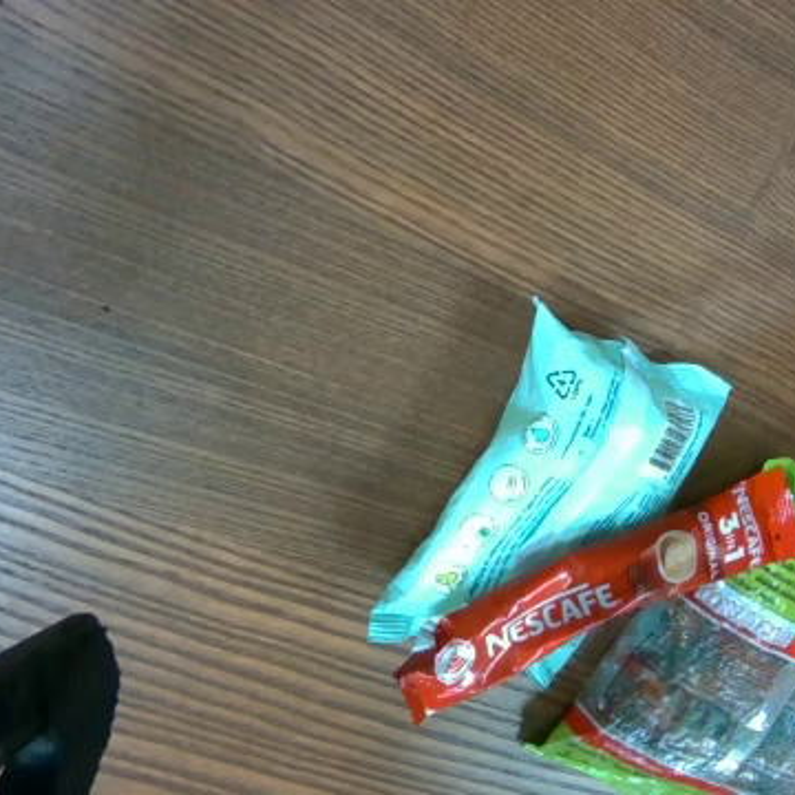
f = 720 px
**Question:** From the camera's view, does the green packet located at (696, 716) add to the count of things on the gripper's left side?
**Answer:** No.

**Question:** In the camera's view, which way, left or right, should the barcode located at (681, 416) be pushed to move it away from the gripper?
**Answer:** Right.

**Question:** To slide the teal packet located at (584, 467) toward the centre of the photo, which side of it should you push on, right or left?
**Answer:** Right.

